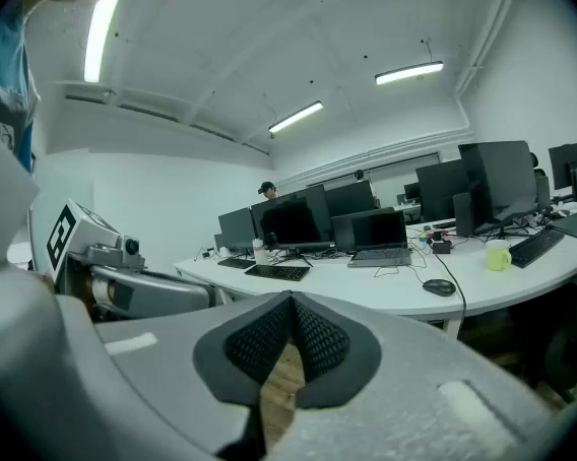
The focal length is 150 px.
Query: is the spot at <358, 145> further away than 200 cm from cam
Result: Yes.
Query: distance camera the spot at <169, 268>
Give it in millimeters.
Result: Around 1998 mm.
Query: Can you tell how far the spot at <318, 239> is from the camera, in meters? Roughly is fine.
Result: Around 0.89 m.
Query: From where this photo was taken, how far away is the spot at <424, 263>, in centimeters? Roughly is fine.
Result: Around 54 cm.
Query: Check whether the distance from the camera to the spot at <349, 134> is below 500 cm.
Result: Yes.
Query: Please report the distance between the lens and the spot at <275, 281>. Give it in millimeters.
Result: Around 785 mm.
